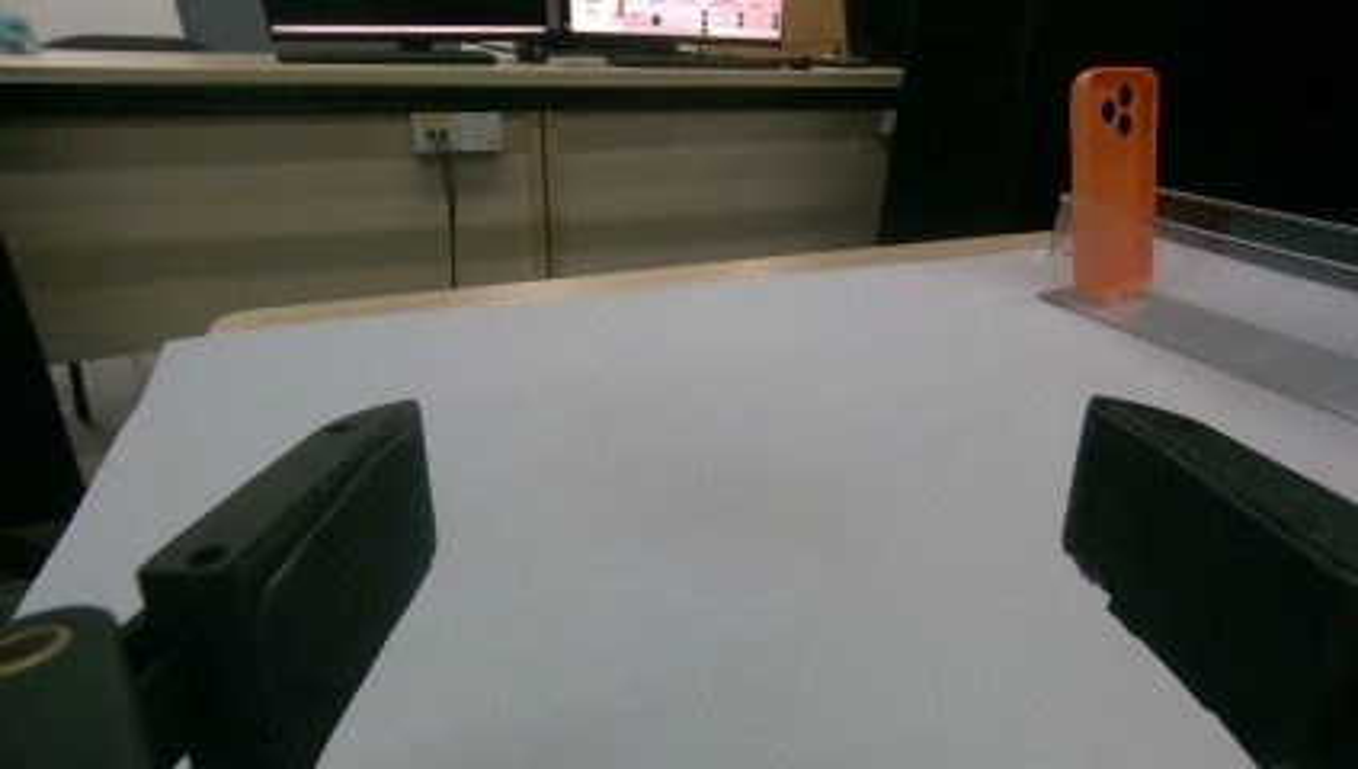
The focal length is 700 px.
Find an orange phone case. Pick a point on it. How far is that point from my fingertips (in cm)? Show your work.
Where the fingertips would meet: at (739, 430), depth: about 11.4 cm
Orange phone case: at (1116, 91), depth: about 46.5 cm
Forward = object depth - fingertip depth = 46.5 - 11.4 = 35.1 cm
Right of the fingertips: about 28.4 cm
Down from the fingertips: about -20.5 cm
Distance = sqrt(forward^2 + right^2 + down^2) = sqrt(35.1^2 + 28.4^2 + (-20.5)^2) = 49.6 cm
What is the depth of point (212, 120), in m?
1.216
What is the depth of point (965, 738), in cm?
18.5
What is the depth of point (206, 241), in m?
1.288
